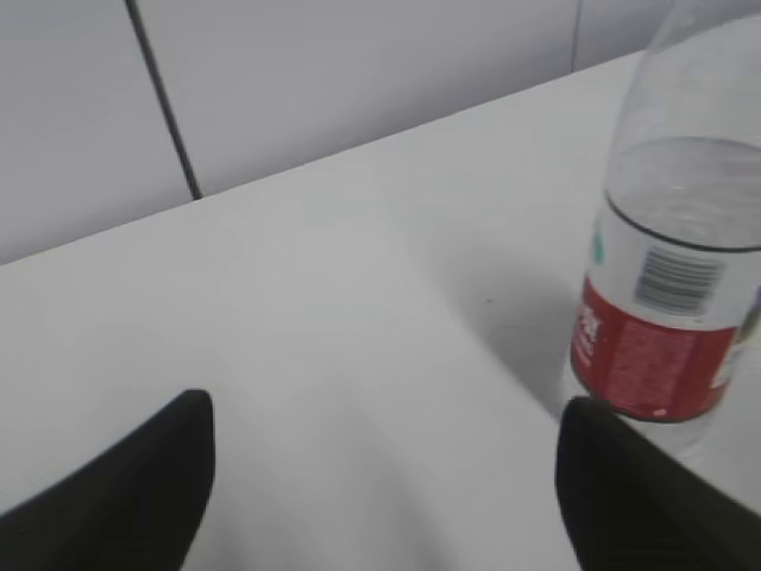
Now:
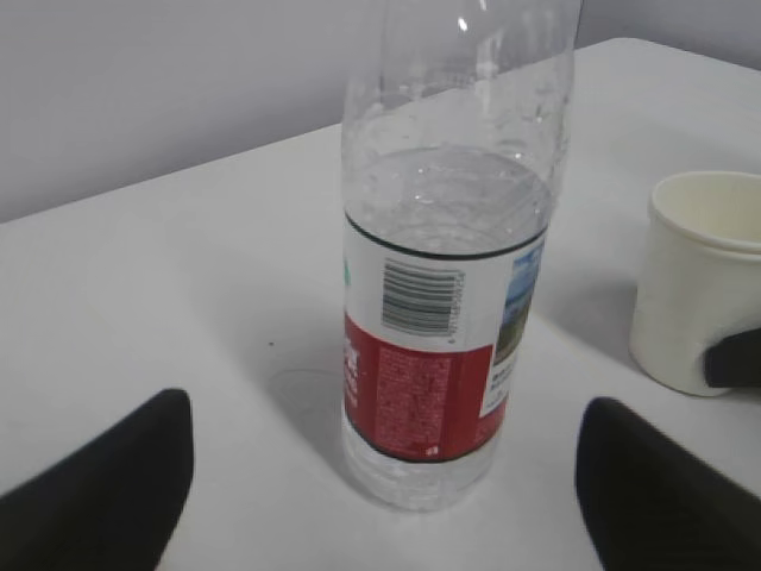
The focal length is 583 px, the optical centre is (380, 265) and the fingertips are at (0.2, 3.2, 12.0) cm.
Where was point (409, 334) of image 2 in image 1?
[658, 311]
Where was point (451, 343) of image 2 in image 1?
[697, 322]
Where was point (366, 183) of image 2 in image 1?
[635, 173]
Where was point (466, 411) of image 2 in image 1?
[698, 382]
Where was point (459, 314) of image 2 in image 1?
[712, 299]
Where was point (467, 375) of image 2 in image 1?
[706, 351]
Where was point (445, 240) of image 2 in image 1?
[712, 234]
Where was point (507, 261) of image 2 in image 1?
out of view
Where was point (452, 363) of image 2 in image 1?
[694, 340]
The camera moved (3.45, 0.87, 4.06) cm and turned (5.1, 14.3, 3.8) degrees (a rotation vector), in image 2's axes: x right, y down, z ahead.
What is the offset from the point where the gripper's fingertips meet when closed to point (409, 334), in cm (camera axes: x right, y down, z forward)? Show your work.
Same point in image 1: (658, 311)
Lens distortion: small
Without the rotation = (658, 311) rotated by (-5.1, -14.3, -3.8) degrees = (501, 345)
Shift in x = 501 - 409 = 92 px
Pixels from centre = 501 - 380 = 121 px
Depth = (focal length * move right - pixels from centre * move ahead) / shift = (583 * 3.45 - 121 * 4.06) / 92 = (2011.35 - 491.26) / 92 = 1520.09 / 92 = 16.5 cm
Right of the camera = (x - centre x) * depth / focal length = (409 - 380) * 16.5 / 583 = 0.8 cm
Down from the camera = (y - centre y) * depth / focal length = (334 - 265) * 16.5 / 583 = 2.0 cm
From the fingertips = (right, down, depth) - fingertips = (0.8, 2.0, 16.5) - (0.2, 3.2, 12.0) = (0.6, -1.2, 4.5) cm
Between the fingers? no
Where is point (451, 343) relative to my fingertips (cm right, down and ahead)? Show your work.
Same point in image 1: (697, 322)
Lens distortion: small
Without the rotation = (697, 322) rotated by (-5.1, -14.3, -3.8) degrees = (535, 352)
Shift in x = 535 - 451 = 84 px
Pixels from centre = 535 - 380 = 155 px
Depth = (focal length * move right - pixels from centre * move ahead) / shift = (583 * 3.45 - 155 * 4.06) / 84 = (2011.35 - 629.3) / 84 = 1382.05 / 84 = 16.5 cm
Right of the camera = (x - centre x) * depth / focal length = (451 - 380) * 16.5 / 583 = 2.0 cm
Down from the camera = (y - centre y) * depth / focal length = (343 - 265) * 16.5 / 583 = 2.2 cm
From the fingertips = (right, down, depth) - fingertips = (2.0, 2.2, 16.5) - (0.2, 3.2, 12.0) = (1.8, -1.0, 4.5) cm
Between the fingers? no
